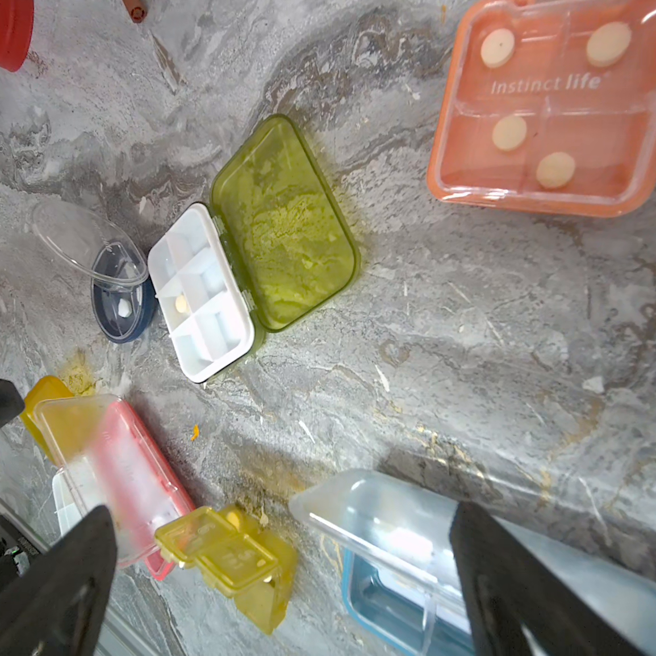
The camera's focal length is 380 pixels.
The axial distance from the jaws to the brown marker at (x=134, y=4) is 27.7 centimeters.
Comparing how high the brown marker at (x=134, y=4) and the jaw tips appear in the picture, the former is higher.
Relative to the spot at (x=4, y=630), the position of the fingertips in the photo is higher.
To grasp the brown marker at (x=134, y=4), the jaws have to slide left.
